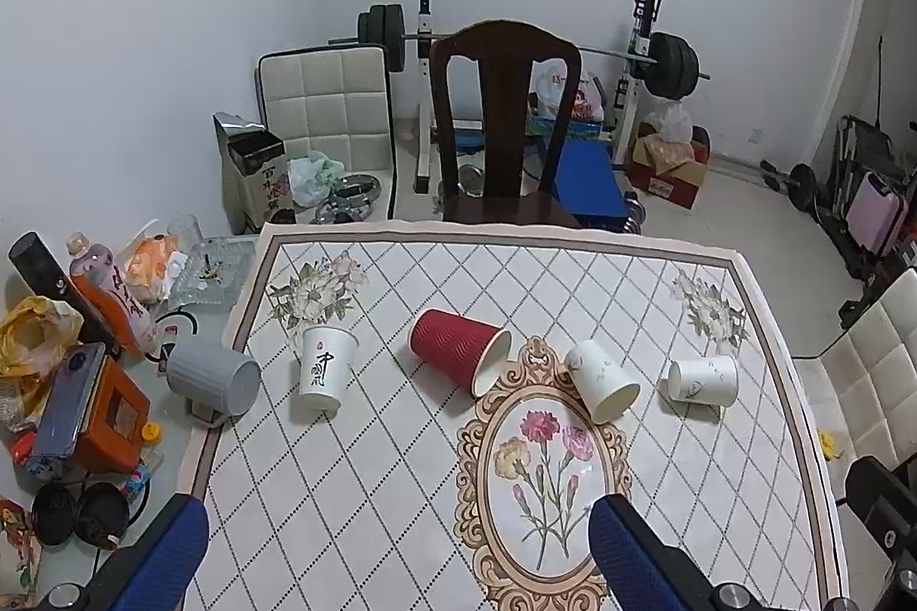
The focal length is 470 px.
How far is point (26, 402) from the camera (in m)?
0.473
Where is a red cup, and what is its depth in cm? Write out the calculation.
Position in the image: (469, 351)
Endpoints: (444, 373), (473, 319)
Size in the image = √((473 − 444)² + (373 − 319)²) = 61 px
Actual size ≈ 7.3 cm
Depth = focal length × actual size / size in the image = 470 × 7.3 / 61 = 56.2 cm
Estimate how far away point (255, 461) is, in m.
0.550
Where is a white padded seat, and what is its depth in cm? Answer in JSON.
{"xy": [326, 99], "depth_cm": 126.2}
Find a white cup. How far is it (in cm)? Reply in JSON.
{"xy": [608, 392], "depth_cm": 50.1}
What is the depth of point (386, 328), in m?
0.655
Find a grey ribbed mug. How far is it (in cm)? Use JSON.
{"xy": [217, 378], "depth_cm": 53.4}
